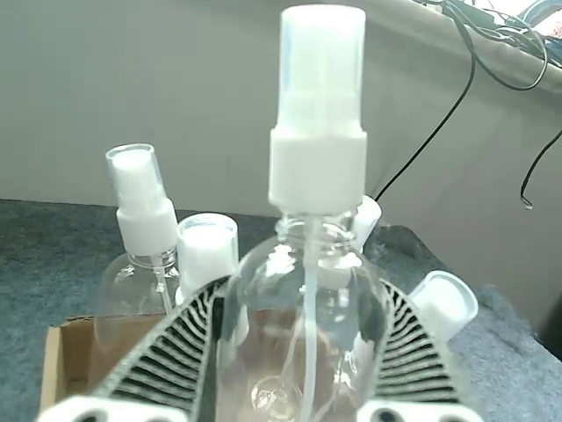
Between the point at (x=407, y=235) and the point at (x=528, y=384), the one more in the foreground is the point at (x=528, y=384).
The z-distance from the camera to the point at (x=183, y=55) is 361 mm.
The point at (x=448, y=183) sits 581 mm from the camera.
